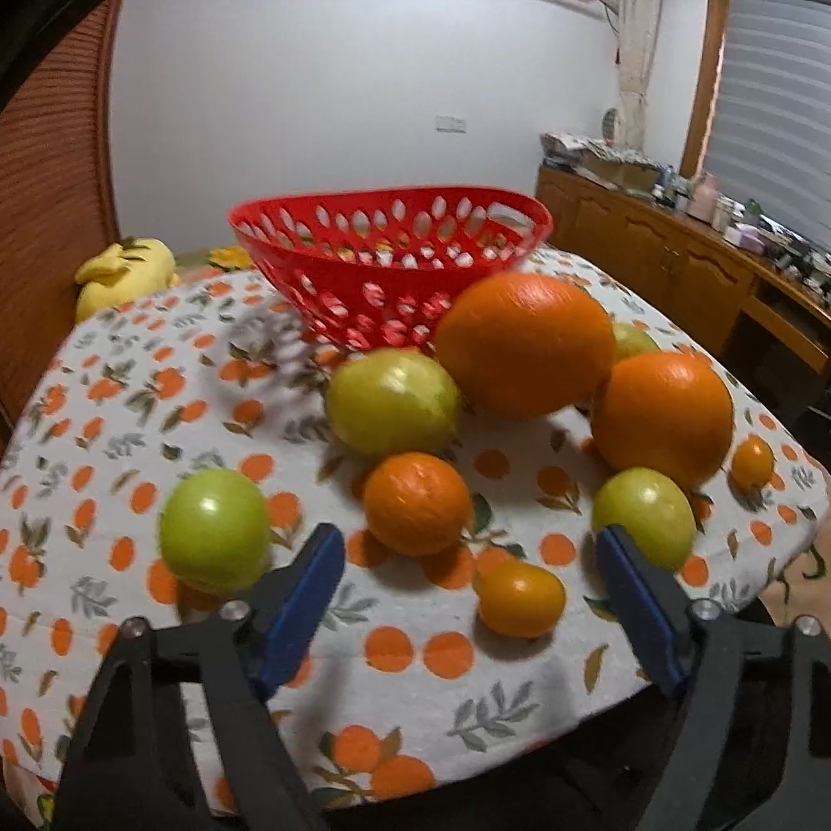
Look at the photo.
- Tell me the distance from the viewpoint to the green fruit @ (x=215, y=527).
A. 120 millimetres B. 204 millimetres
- A
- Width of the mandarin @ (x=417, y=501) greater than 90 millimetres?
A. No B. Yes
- A
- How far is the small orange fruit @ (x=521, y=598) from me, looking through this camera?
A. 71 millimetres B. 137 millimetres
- B
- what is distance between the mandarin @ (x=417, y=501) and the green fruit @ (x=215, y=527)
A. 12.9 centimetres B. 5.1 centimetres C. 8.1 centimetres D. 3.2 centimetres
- C
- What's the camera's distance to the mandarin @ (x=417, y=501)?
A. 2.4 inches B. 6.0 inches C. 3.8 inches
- B
